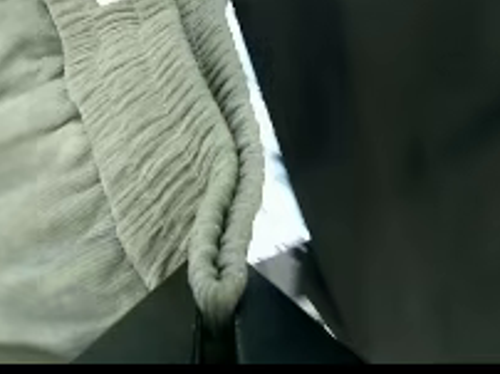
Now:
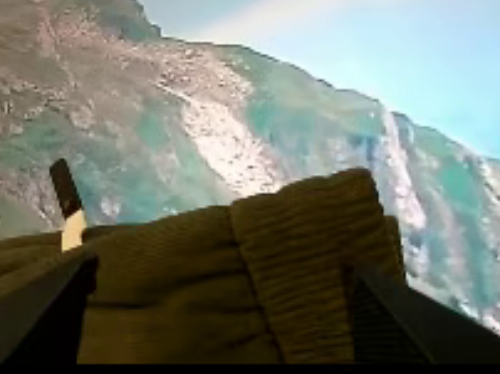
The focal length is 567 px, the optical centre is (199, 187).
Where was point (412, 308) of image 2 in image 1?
on the gripper
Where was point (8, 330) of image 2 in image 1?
on the gripper
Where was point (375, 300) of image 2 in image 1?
on the gripper
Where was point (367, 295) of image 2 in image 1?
on the gripper
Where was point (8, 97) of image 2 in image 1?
out of view
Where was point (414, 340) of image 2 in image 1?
on the gripper
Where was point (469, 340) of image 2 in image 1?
on the gripper
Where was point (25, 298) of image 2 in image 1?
on the gripper
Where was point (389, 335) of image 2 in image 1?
on the gripper
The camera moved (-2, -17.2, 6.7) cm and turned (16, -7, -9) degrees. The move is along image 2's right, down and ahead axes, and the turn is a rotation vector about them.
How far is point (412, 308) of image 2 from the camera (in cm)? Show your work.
In image 1: it moves with the camera, so can't triangulate
Depth by eye ≈ 12.7 cm
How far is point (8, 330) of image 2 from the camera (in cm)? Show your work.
In image 1: it moves with the camera, so can't triangulate
Depth by eye ≈ 11.6 cm
